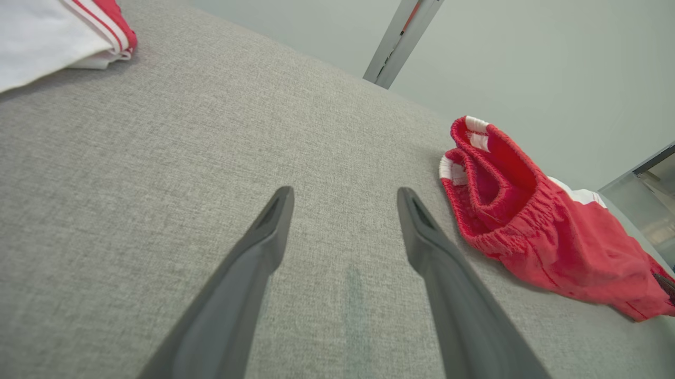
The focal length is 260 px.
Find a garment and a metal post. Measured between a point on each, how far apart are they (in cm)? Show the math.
Garment: pixel (554, 247), depth ≈ 16.9 cm
Metal post: pixel (401, 37), depth ≈ 57.2 cm
Offset in the image plane ≈ 36.8 cm
Depth offset = 57.2 − 16.9 = 40.3 cm
Distance = √(offset in the image plane² + depth offset²) = √(36.8² + 40.3²) = 54.6 cm
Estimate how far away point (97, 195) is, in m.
0.113
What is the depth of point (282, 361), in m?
0.105
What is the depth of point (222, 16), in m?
0.529
